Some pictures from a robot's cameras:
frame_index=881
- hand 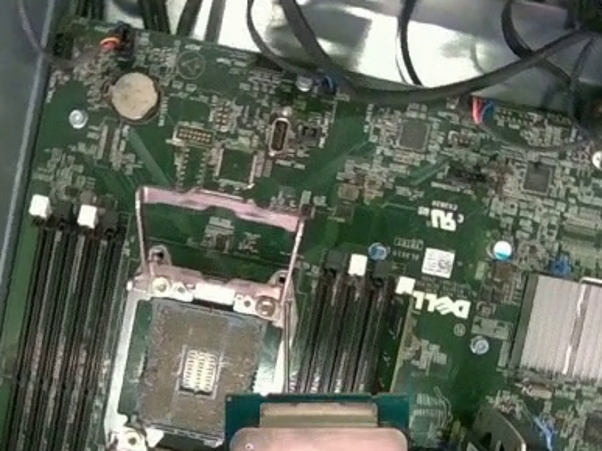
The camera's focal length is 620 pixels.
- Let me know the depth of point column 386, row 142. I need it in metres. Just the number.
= 0.276
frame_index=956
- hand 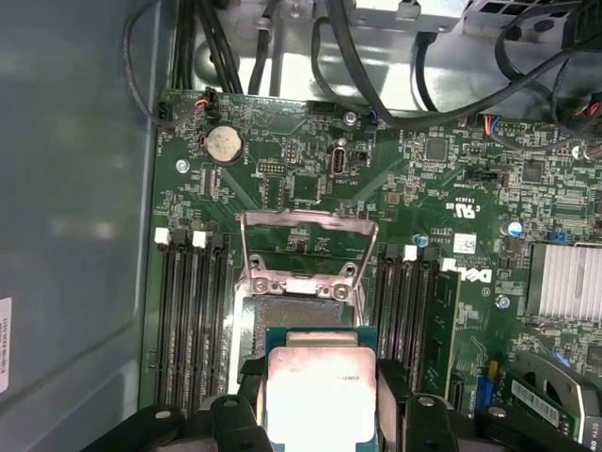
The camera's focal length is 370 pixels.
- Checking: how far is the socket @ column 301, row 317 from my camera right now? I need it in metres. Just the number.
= 0.217
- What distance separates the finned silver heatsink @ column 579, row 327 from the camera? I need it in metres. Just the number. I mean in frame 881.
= 0.270
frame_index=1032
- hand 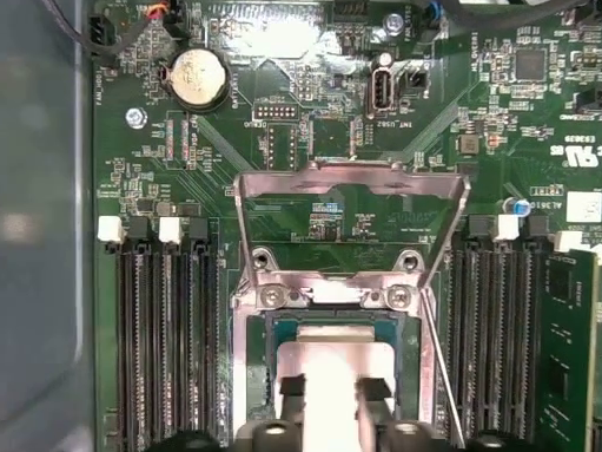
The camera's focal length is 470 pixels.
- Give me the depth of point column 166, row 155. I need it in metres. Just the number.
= 0.174
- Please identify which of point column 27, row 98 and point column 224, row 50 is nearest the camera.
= point column 27, row 98
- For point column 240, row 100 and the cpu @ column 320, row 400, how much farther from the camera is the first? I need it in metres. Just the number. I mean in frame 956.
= 0.075
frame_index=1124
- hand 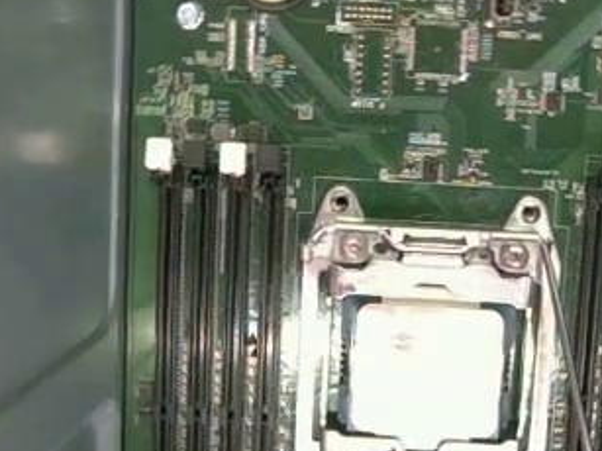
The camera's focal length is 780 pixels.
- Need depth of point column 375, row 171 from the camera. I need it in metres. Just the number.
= 0.228
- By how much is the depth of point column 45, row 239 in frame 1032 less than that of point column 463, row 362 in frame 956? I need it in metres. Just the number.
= 0.075
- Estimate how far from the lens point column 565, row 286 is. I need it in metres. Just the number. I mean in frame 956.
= 0.208
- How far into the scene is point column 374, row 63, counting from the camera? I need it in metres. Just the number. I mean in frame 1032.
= 0.165
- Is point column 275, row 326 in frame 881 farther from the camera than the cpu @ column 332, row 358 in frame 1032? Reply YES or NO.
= YES
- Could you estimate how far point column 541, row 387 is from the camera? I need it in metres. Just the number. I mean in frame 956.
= 0.178
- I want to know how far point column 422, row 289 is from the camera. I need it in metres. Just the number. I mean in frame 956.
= 0.216
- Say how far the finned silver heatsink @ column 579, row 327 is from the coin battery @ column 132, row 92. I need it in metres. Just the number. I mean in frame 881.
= 0.219
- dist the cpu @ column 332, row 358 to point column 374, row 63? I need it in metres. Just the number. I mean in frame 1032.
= 0.106
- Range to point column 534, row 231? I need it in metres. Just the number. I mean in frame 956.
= 0.220
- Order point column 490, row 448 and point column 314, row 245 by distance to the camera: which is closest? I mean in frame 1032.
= point column 490, row 448
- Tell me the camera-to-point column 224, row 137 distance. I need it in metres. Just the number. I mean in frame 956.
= 0.210
